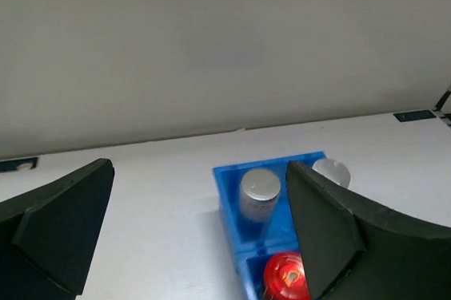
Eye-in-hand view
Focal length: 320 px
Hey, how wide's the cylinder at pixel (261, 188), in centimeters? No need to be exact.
Looks like 6 cm.
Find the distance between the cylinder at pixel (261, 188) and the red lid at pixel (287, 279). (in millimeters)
The distance is about 123 mm.
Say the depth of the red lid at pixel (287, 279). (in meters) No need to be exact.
Estimated at 0.37 m.
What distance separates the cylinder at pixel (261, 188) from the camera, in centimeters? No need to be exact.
It's 45 cm away.
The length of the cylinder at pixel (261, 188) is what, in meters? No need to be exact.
It measures roughly 0.08 m.
